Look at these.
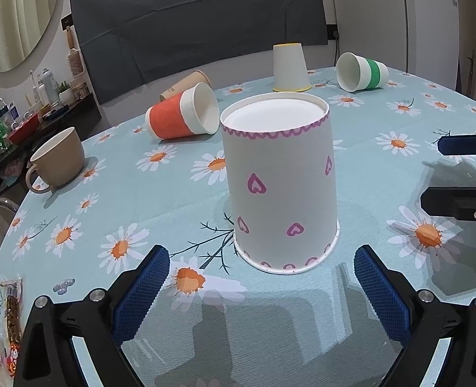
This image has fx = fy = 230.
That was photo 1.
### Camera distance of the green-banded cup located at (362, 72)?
The green-banded cup located at (362, 72) sits about 312 mm away.

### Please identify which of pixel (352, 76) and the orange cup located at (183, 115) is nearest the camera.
The orange cup located at (183, 115) is closer to the camera.

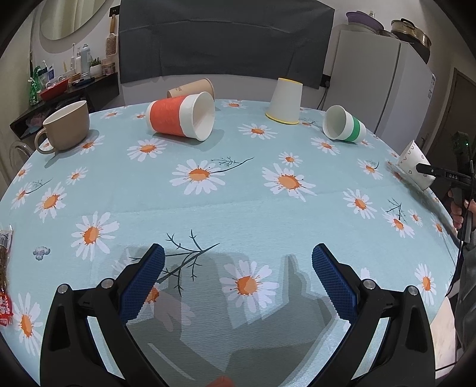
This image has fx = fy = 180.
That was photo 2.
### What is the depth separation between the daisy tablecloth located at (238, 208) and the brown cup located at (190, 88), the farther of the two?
My estimate is 142 mm.

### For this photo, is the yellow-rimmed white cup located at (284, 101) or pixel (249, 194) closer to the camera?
Pixel (249, 194), I think.

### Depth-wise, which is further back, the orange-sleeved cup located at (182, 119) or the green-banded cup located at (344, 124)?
The green-banded cup, I'd say.

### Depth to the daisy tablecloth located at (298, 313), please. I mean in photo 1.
115 mm.

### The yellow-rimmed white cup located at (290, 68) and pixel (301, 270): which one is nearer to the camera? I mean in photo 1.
Should be pixel (301, 270).

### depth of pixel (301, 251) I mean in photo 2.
About 146 mm.

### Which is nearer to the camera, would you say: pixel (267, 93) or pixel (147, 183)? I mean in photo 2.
Pixel (147, 183) is nearer.

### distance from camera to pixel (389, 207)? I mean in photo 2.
Depth: 206 mm.

